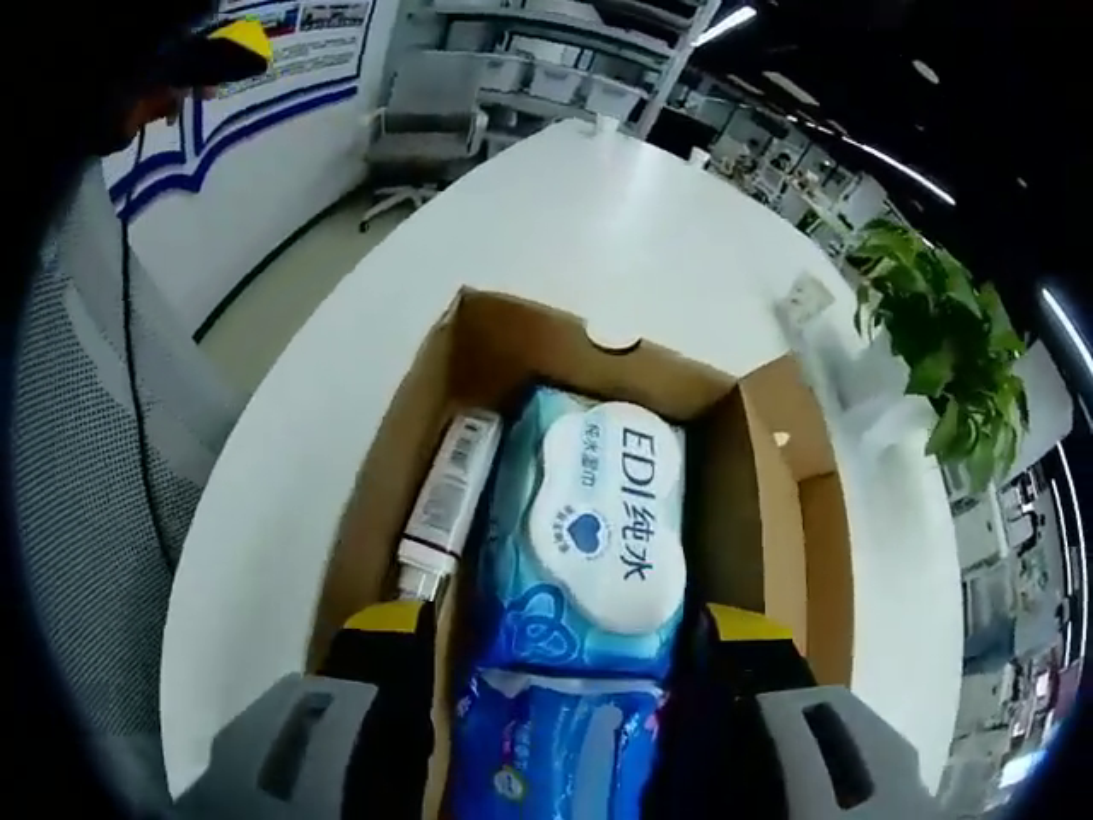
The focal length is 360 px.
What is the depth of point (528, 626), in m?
0.12
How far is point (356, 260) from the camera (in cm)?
126.6
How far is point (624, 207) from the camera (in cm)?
47.7
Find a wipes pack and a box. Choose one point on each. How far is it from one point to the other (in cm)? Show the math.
Wipes pack: pixel (583, 573), depth ~ 13.1 cm
Box: pixel (764, 528), depth ~ 13.8 cm
Difference in the image plane ~ 8.1 cm
Depth difference = 13.8 - 13.1 = 0.7 cm
Total distance = sqrt(difference in the image plane**2 + depth difference**2) = sqrt(8.1**2 + 0.7**2) = 8.1 cm
